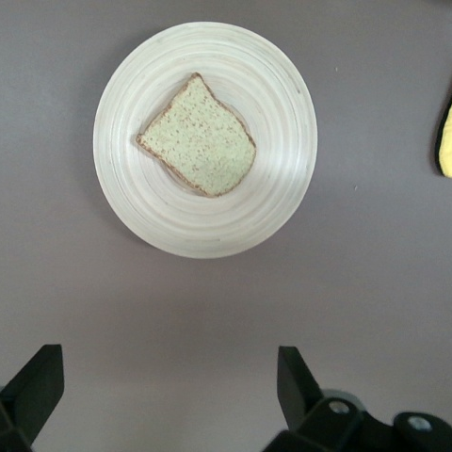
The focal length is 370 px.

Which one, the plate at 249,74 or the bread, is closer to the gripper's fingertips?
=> The bread.
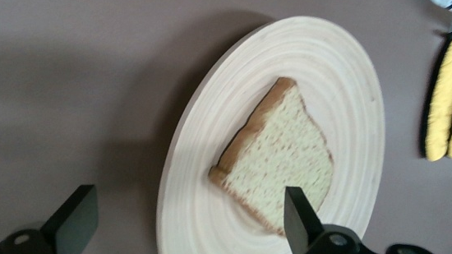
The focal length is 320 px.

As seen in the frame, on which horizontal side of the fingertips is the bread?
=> Right.
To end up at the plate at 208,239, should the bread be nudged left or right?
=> Left.
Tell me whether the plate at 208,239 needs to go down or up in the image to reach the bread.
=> Up.
